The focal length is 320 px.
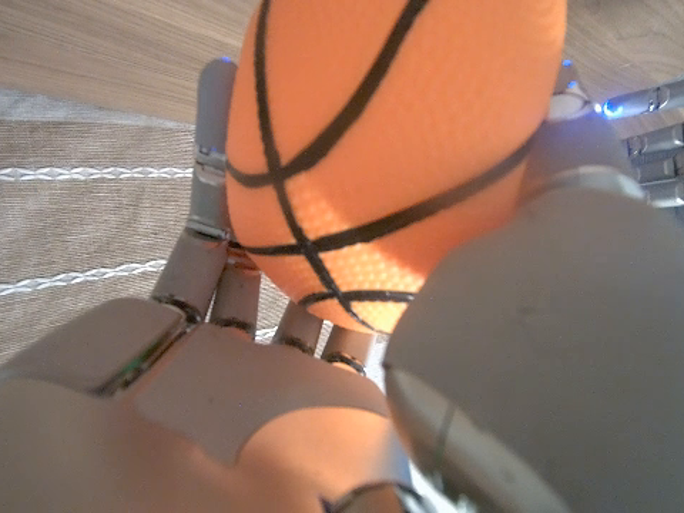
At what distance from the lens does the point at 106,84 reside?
30.5 cm

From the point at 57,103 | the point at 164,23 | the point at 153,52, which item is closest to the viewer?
the point at 164,23

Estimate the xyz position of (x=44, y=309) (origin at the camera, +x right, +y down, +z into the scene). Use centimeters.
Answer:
(-30.7, 5.1, 30.2)

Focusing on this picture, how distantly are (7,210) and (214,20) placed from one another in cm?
27.0

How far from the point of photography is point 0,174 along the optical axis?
0.291 metres

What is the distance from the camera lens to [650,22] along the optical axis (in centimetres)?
30.6

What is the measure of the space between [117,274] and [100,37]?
0.695ft

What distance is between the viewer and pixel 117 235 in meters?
0.343

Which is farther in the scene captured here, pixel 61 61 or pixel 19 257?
pixel 19 257

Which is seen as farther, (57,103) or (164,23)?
(57,103)

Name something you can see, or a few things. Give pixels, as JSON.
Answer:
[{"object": "ball", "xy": [396, 143]}]

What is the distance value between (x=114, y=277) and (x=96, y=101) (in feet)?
0.576

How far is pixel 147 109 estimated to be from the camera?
35.0 cm

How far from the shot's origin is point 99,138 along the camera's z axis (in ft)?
1.119

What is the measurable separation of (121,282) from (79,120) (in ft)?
0.558

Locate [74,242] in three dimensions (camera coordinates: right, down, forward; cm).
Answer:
(-28.9, -1.4, 32.1)

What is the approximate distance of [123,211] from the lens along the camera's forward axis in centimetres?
34.9

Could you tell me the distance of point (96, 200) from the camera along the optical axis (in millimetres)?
336
